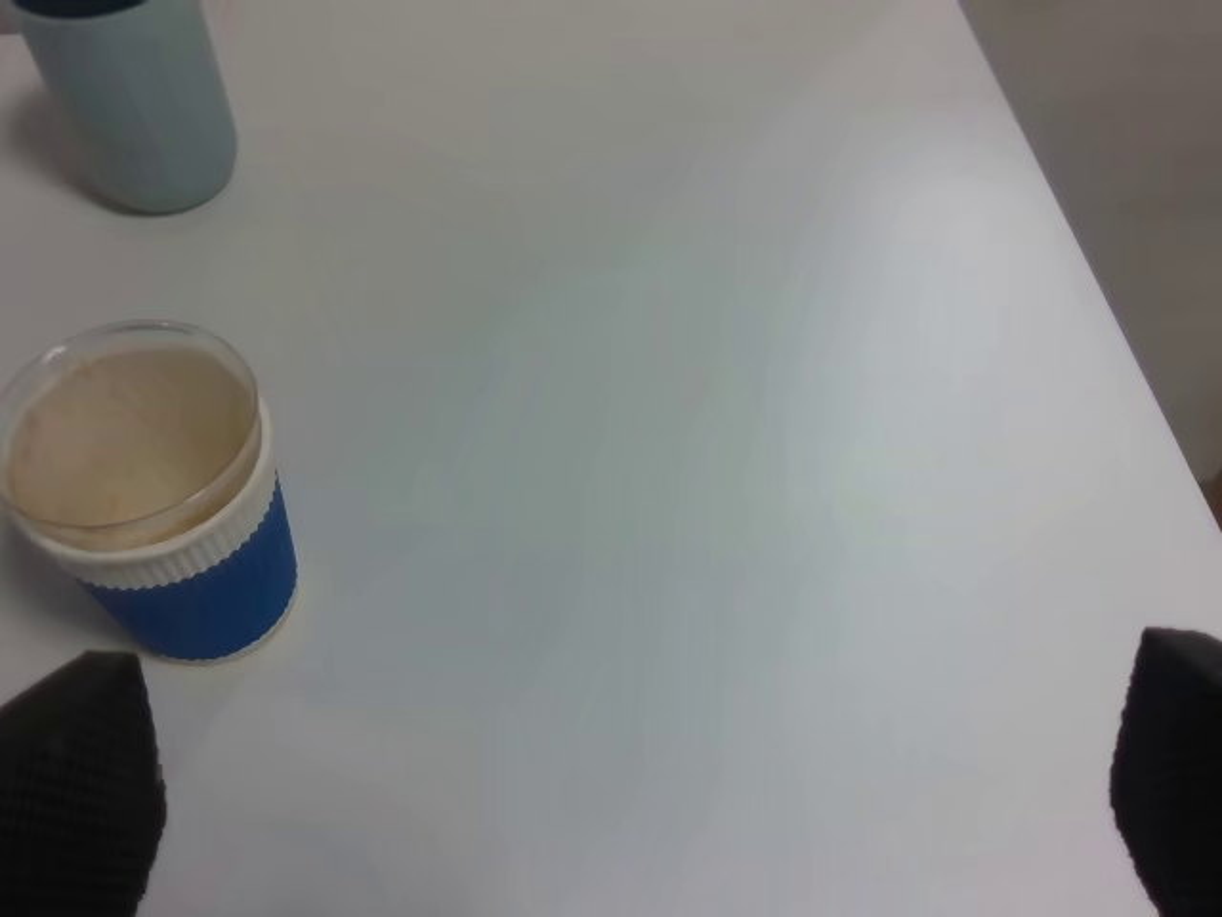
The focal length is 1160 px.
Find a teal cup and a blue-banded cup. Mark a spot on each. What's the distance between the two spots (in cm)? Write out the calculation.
Teal cup: pixel (128, 96), depth ≈ 45.1 cm
Blue-banded cup: pixel (157, 501), depth ≈ 31.6 cm
Difference in the image plane ≈ 16.4 cm
Depth difference = 45.1 − 31.6 = 13.5 cm
Straight-line distance = √(difference in the image plane² + depth difference²) = √(16.4² + 13.5²) = 21.2 cm
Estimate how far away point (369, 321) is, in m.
0.472
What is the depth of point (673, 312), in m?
0.490
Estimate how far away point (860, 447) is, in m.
0.450
